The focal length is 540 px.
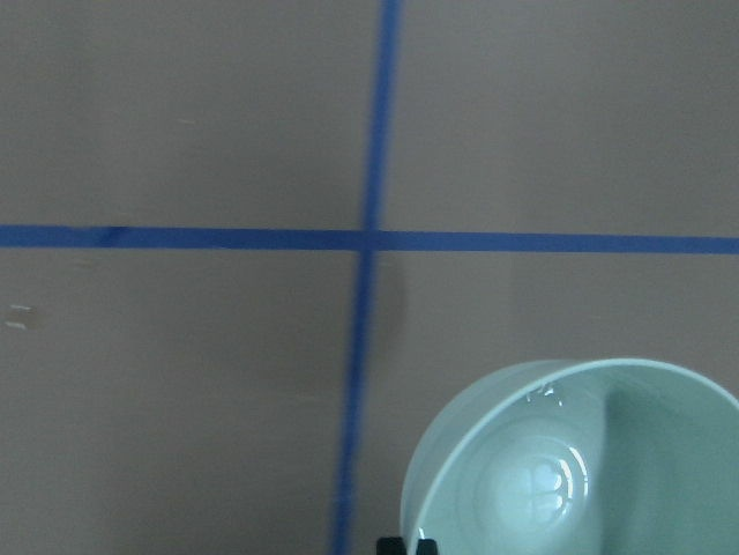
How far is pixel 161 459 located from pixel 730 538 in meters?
0.24

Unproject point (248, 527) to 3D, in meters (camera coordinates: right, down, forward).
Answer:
(-0.062, 0.127, 0.274)

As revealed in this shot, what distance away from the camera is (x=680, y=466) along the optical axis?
0.633 feet

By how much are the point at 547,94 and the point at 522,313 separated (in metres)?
0.12

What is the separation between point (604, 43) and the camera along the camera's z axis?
0.29 metres

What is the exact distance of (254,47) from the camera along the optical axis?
0.25 meters

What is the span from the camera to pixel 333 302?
271 mm

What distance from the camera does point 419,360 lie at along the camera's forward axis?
285 millimetres

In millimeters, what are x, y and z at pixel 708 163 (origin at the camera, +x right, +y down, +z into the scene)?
(198, -68, 312)

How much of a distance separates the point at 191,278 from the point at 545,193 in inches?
7.44

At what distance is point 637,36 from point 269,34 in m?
0.20

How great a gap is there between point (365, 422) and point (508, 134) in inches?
6.65

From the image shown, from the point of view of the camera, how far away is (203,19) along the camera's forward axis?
24.1 cm

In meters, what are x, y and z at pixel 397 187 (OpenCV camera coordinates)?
(0.014, -0.046, 0.271)

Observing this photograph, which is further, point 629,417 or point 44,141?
point 44,141

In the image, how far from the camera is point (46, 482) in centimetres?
25.0

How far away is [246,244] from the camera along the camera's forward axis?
0.26 metres

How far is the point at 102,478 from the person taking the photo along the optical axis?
25.5 cm

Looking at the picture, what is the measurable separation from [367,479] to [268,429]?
0.06 m

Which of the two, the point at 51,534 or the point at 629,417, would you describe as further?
the point at 51,534

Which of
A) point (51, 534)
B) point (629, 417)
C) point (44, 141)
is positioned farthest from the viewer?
point (51, 534)

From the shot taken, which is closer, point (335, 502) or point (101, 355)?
point (101, 355)

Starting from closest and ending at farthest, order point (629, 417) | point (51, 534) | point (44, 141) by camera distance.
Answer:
point (629, 417)
point (44, 141)
point (51, 534)
